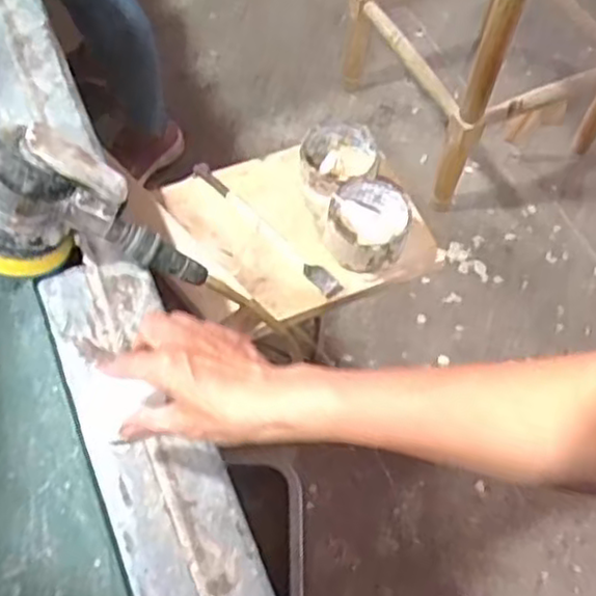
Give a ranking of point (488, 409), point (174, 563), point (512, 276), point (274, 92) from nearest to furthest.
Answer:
1. point (488, 409)
2. point (174, 563)
3. point (512, 276)
4. point (274, 92)

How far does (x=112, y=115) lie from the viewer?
4.597 feet

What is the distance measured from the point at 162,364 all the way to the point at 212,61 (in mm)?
1268

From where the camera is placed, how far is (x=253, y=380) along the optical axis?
1.507 feet

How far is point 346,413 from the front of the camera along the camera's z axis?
0.43 m

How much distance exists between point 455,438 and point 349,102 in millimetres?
1293

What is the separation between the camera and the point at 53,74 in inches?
27.99

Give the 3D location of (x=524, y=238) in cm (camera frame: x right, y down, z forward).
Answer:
(44.3, -11.7, 145.7)

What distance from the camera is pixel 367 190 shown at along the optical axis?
2.463 ft

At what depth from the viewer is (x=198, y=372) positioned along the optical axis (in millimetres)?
467

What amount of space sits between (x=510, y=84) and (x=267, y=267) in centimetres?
113.3

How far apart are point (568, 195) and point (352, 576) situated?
0.89 metres

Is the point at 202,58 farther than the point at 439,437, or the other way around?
the point at 202,58

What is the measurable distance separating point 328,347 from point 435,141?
560 millimetres

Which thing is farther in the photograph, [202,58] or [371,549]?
[202,58]

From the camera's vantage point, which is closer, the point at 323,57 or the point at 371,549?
the point at 371,549

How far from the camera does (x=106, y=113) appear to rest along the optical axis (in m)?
1.40

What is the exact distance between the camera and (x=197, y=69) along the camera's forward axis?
158.6 cm

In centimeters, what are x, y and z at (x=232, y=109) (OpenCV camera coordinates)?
(-14.0, -39.9, 158.0)

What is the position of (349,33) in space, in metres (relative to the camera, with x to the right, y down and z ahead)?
(0.102, -0.527, 1.490)

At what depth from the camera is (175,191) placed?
0.78 metres

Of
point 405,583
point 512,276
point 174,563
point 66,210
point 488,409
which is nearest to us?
point 488,409

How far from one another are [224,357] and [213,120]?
113.1 cm
